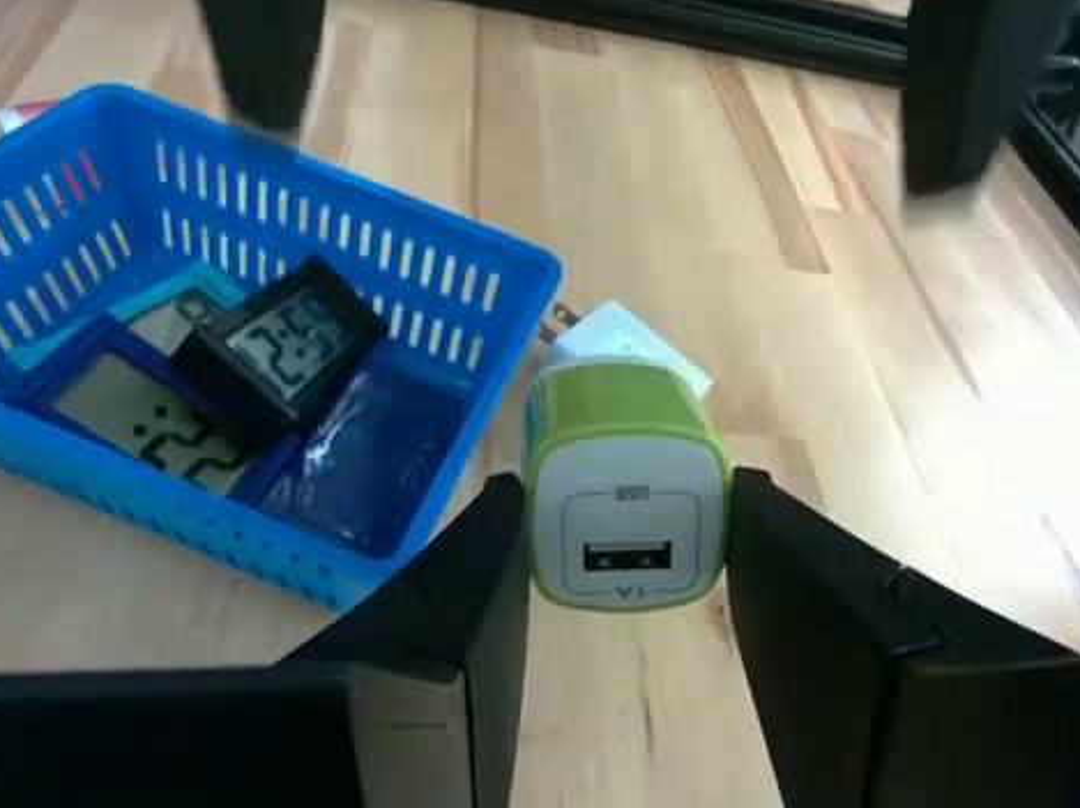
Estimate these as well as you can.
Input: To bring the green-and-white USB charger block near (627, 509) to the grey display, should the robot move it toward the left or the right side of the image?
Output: left
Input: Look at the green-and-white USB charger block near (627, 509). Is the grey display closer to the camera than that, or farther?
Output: farther
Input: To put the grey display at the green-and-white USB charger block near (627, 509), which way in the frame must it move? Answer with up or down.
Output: down
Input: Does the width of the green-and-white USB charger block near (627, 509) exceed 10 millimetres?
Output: yes
